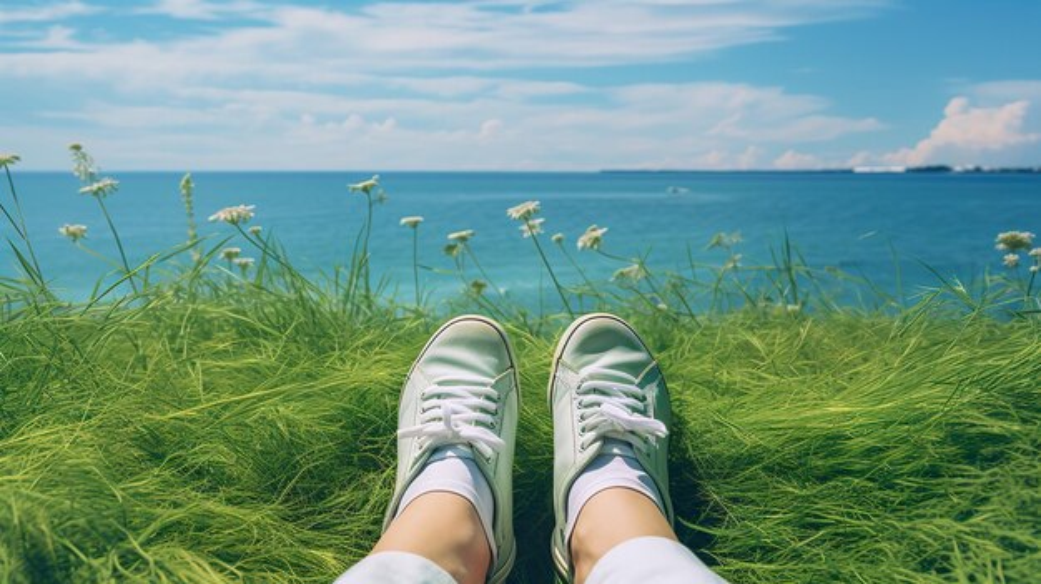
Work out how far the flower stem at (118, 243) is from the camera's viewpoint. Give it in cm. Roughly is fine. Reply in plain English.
Seen from the camera, the flower stem at (118, 243) lies at a depth of 186 cm.
